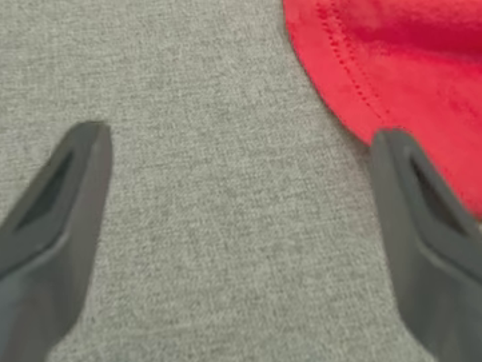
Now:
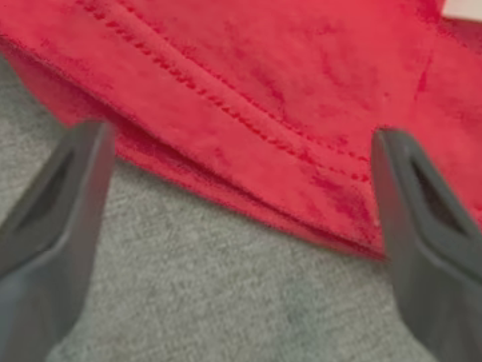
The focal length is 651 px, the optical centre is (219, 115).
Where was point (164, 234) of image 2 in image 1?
out of view
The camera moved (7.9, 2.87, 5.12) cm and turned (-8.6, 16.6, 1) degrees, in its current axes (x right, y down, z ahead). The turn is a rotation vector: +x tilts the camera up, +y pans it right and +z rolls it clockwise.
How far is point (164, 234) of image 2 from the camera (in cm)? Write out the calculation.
Same point in image 1: out of view, so can't triangulate
Depth by eye: about 13.0 cm
